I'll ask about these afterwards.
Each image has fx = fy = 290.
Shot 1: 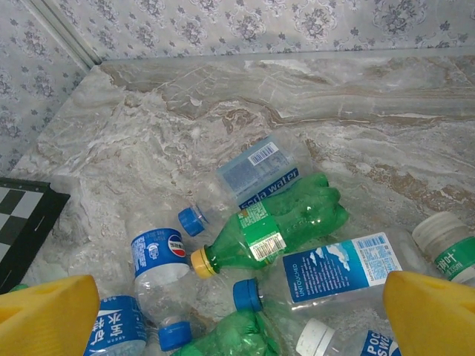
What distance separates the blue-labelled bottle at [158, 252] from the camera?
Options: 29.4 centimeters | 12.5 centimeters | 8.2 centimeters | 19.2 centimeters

29.4 centimeters

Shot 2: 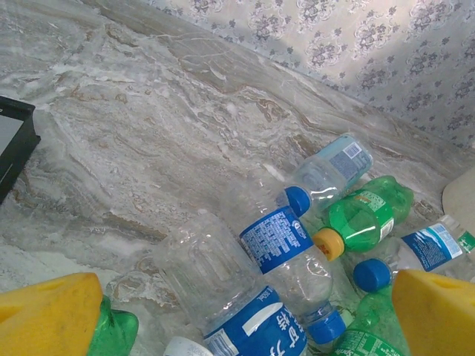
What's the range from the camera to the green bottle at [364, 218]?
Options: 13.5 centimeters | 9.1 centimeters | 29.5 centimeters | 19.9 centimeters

29.5 centimeters

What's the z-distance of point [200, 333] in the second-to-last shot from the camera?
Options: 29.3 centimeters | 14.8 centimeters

29.3 centimeters

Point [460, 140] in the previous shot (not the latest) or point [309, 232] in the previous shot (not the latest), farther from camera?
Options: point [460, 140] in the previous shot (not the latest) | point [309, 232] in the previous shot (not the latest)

point [460, 140] in the previous shot (not the latest)

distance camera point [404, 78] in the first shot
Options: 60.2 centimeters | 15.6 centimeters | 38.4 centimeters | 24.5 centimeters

38.4 centimeters

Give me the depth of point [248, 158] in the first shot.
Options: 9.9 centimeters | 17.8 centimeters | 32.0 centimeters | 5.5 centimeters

32.0 centimeters

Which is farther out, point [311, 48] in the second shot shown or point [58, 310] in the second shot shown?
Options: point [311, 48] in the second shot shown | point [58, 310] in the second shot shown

point [311, 48] in the second shot shown

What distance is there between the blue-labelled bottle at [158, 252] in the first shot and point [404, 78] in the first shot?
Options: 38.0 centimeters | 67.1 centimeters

38.0 centimeters

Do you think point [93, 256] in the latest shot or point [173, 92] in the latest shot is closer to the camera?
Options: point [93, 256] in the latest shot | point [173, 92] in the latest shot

point [93, 256] in the latest shot

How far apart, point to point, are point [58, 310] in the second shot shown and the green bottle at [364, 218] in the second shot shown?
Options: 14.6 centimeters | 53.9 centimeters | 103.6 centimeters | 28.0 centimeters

28.0 centimeters

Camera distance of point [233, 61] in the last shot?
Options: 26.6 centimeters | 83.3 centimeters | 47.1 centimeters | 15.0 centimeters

47.1 centimeters

